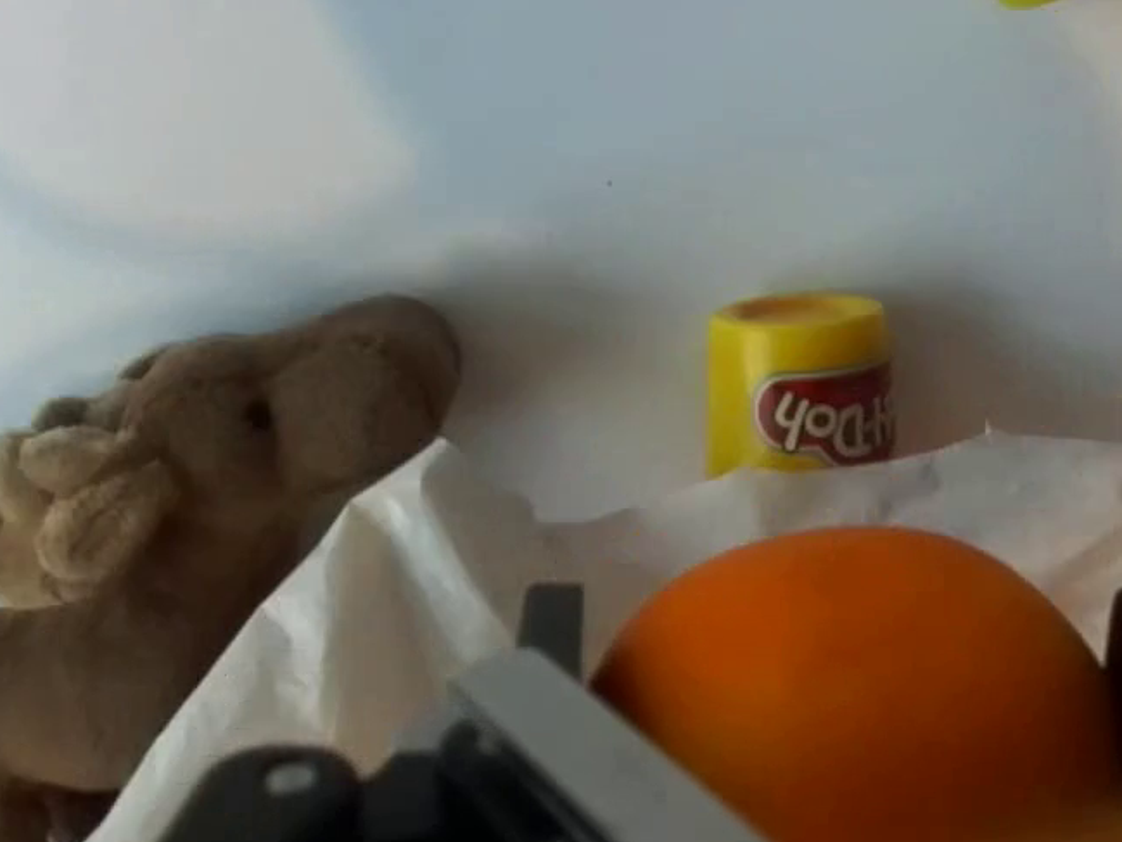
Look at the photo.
teleop here, will the yellow Play-Doh tub near (803, 384) fit between the pads at 18 mm open? Answer in JSON. -> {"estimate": false}
Which of the two, the yellow Play-Doh tub near (803, 384) or the orange near (872, 709), is further from the camera? Answer in JSON. -> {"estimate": "yellow Play-Doh tub"}
